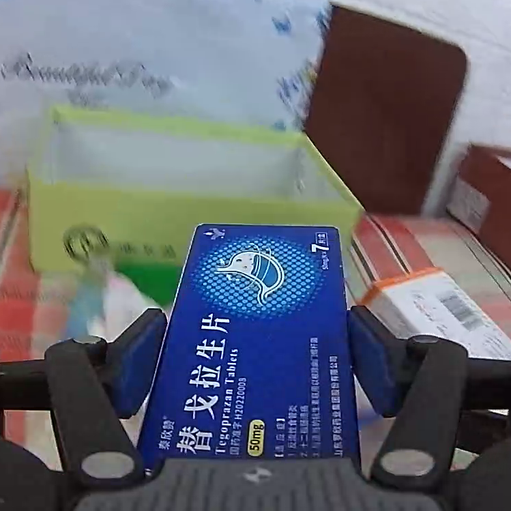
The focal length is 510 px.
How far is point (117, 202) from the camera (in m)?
0.37
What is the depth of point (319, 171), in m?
0.51
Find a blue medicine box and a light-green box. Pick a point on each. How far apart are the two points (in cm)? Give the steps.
Blue medicine box: at (254, 368), depth ≈ 12.2 cm
Light-green box: at (196, 164), depth ≈ 54.4 cm
Gap across the image ≈ 9.8 cm
Depth gap = 54.4 - 12.2 = 42.2 cm
Distance = sqrt(gap across the image^2 + depth gap^2) = sqrt(9.8^2 + 42.2^2) = 43.3 cm
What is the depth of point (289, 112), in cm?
55.5
